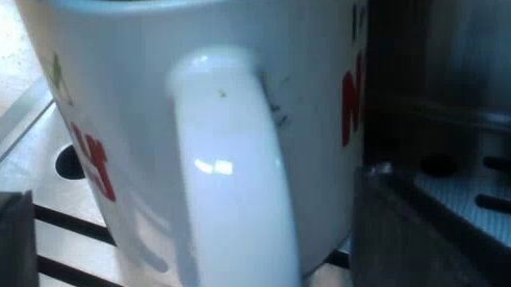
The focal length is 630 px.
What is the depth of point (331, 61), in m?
0.132
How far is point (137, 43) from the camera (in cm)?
11.5
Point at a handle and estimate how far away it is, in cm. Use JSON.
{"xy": [235, 176], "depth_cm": 9.6}
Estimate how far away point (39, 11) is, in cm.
12.3
